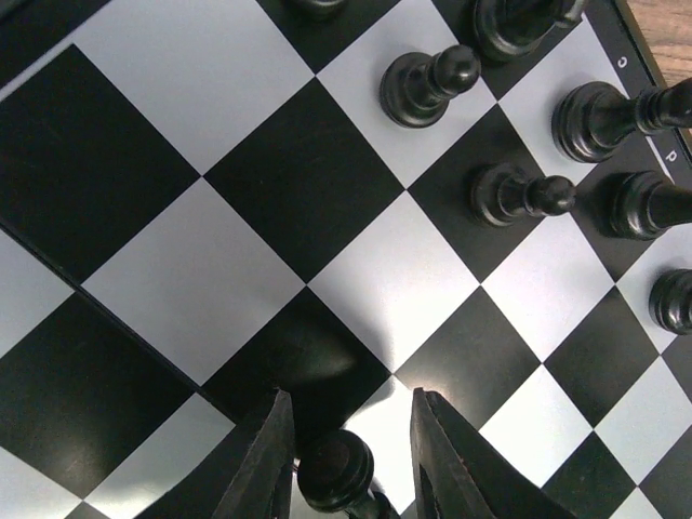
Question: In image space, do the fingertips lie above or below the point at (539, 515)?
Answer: above

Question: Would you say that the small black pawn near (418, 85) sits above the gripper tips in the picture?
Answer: yes

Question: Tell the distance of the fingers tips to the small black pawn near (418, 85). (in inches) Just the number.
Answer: 2.8

